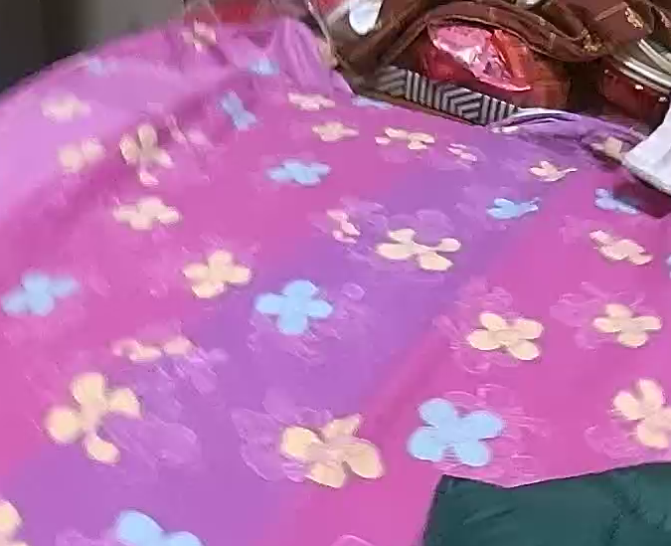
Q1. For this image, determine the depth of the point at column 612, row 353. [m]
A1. Approximately 0.290 metres

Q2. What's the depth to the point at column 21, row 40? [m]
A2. Approximately 1.110 metres

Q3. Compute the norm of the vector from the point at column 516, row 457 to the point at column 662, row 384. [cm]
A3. Approximately 10.2 centimetres

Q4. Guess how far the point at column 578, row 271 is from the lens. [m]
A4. Approximately 0.352 metres

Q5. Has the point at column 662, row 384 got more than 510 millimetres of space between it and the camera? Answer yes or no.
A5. No

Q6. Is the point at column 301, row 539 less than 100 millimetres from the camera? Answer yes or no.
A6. No

